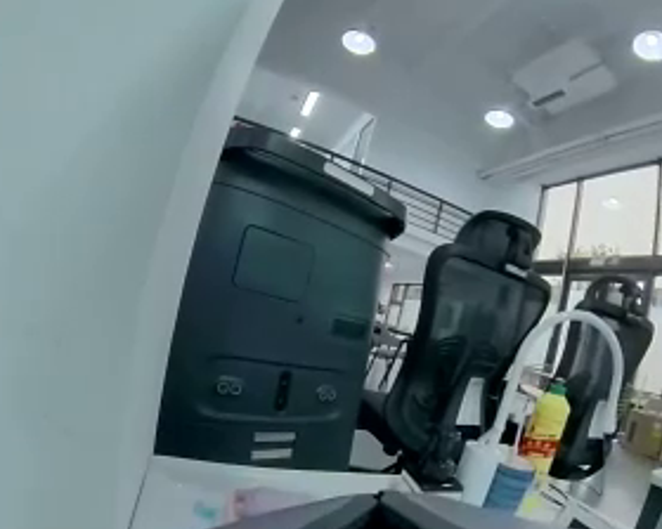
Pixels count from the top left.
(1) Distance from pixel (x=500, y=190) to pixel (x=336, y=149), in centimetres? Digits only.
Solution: 321.2
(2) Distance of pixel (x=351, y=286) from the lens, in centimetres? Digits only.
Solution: 80.3
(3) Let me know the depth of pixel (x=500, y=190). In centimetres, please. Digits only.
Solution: 651.8
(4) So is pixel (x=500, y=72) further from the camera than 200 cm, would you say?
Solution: yes
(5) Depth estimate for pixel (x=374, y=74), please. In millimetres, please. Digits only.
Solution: 5678
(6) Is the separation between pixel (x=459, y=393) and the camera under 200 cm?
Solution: yes
